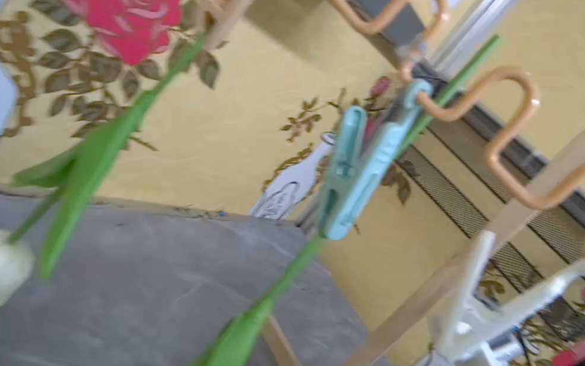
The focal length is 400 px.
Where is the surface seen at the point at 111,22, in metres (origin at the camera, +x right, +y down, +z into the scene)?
(-0.185, -0.153, 0.417)

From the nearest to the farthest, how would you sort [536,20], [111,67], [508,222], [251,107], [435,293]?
[508,222]
[435,293]
[111,67]
[251,107]
[536,20]

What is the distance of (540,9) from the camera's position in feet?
2.337

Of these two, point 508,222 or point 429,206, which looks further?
point 429,206

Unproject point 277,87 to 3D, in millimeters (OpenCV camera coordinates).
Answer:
(-23, -134, 608)

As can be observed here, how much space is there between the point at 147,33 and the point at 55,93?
11.4cm

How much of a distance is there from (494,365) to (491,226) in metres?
0.184

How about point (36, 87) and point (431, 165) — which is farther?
point (431, 165)

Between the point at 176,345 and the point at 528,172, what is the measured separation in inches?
23.30

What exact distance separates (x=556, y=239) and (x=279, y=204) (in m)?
0.493

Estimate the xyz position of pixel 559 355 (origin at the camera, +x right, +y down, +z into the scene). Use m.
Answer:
(0.429, 0.260, 0.618)

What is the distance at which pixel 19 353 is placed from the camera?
0.324m

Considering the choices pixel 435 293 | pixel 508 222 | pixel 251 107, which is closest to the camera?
pixel 508 222

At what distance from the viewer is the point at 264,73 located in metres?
0.577

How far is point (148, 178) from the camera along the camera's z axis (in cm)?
57.9

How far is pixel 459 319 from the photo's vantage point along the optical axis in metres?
0.240

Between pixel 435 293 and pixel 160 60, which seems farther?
pixel 160 60

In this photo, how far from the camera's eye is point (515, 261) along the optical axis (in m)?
0.667

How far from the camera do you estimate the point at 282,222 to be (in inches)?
32.69

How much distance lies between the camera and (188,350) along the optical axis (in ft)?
1.429

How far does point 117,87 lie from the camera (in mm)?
467

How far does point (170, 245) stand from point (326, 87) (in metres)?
0.347

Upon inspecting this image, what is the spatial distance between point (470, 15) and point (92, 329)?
0.771 m
